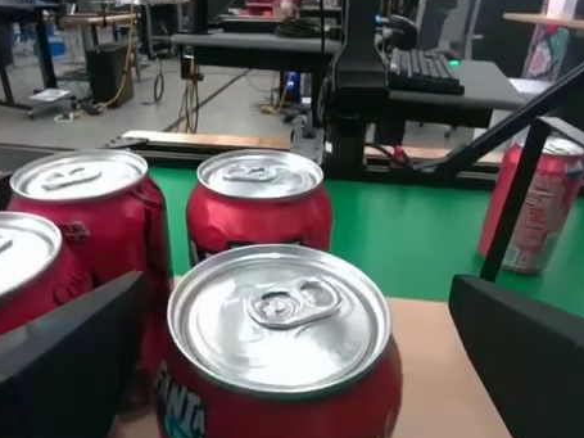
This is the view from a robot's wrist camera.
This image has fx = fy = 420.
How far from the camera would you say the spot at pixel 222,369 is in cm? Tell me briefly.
Looks like 8.5 cm.
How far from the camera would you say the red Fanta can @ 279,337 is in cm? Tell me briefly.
Looks like 9.3 cm.
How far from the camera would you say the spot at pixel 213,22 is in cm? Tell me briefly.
Looks like 107.6 cm.
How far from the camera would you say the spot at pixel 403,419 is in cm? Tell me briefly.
Looks like 21.5 cm.
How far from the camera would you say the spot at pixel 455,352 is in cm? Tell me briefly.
Looks like 26.0 cm.
